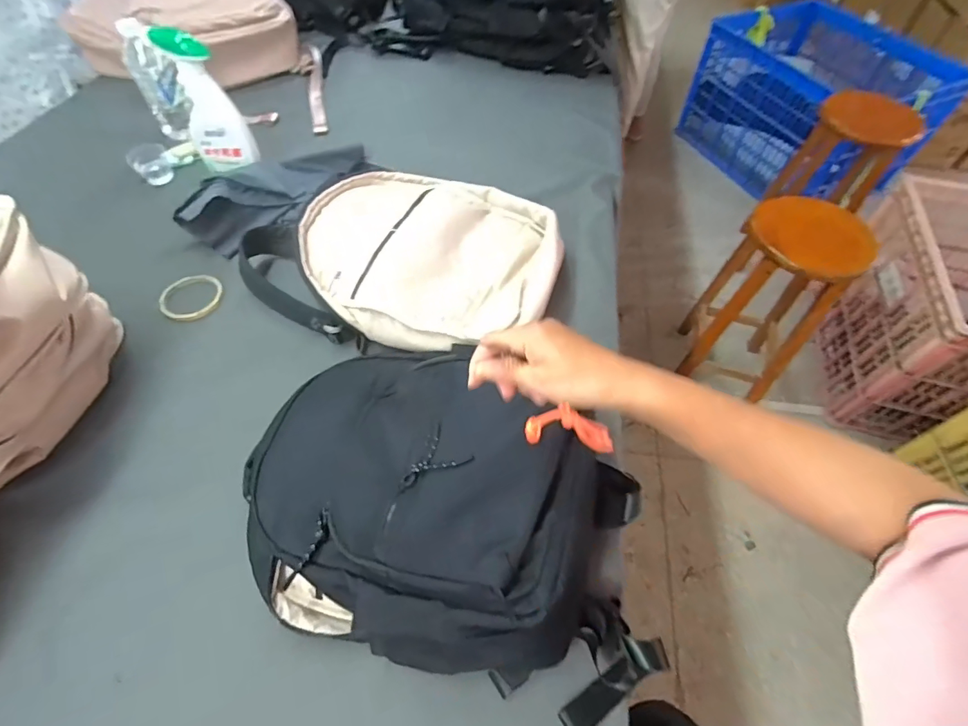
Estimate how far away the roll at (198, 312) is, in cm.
69.0
